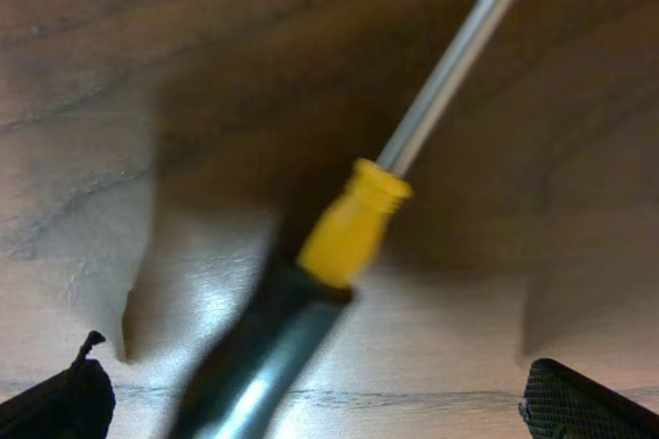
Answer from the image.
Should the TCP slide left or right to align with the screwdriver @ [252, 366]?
Going by the photo, left.
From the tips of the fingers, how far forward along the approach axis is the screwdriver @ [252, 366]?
8 mm in the pointing direction.
